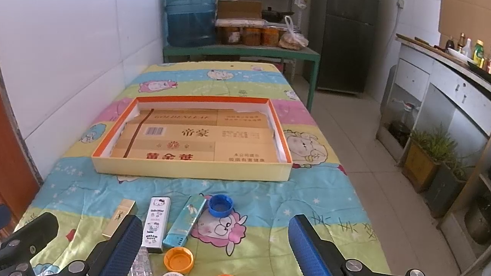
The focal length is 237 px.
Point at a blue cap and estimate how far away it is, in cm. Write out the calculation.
Location: (221, 205)
Edges: (207, 206), (232, 206)
Span in pixels = 232 - 207 = 25 px
Actual span: about 3.2 cm
Depth = focal length * actual span / span in pixels = 237 * 3.2 / 25 = 30.3 cm
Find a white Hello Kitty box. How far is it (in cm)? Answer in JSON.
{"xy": [157, 224], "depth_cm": 26.1}
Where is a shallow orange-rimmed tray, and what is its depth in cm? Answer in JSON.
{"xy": [191, 170], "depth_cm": 32.5}
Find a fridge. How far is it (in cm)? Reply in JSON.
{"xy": [346, 17], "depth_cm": 160.0}
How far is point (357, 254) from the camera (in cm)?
22.8
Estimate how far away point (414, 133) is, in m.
0.993
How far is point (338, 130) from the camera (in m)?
1.493
